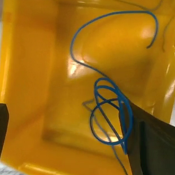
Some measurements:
depth to the bin seen at [31, 55] ... 0.18 m
farther target (pixel [14, 40], pixel [112, 34]) ... pixel [112, 34]
viewer distance to pixel [91, 174] ... 0.20 m
camera range gap pixel [106, 156] over pixel [167, 79] ... 0.10 m
point-to-point distance pixel [91, 174]–the bin seen at [31, 55] ... 0.12 m
pixel [101, 147] depth ... 0.23 m
depth reading for pixel [56, 156] ... 0.22 m
